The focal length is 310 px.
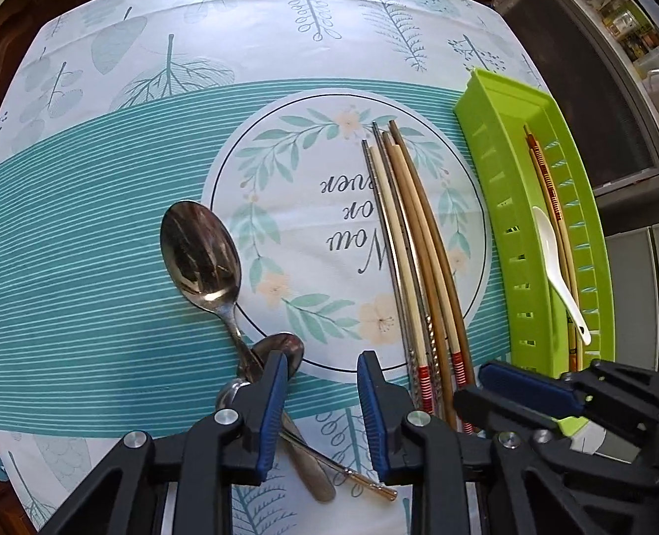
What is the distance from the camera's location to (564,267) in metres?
0.213

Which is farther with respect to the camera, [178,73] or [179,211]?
[178,73]

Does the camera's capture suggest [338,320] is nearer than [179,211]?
No

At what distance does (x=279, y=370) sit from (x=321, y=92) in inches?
7.56

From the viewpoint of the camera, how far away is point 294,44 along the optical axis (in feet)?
0.662

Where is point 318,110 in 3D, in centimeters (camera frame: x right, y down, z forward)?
(-0.7, -11.3, 19.7)

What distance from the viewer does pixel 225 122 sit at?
0.183m

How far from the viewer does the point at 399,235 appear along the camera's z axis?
0.618 feet

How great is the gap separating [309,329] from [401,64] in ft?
0.762

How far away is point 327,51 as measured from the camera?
0.206 m

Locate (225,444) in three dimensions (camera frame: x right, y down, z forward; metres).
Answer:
(-0.028, 0.049, 0.070)

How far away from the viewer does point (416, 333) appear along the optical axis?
0.181 meters

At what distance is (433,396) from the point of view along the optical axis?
18.0 cm

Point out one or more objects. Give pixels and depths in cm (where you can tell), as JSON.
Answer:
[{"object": "large spoon", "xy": [201, 256], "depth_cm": 13.9}, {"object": "grey appliance", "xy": [582, 78]}, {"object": "tablecloth", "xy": [97, 295], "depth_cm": 15.3}]

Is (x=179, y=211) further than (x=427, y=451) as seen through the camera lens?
Yes

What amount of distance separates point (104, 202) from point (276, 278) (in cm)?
13.2

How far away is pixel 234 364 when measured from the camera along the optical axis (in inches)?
6.56

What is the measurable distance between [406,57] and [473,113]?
87 millimetres
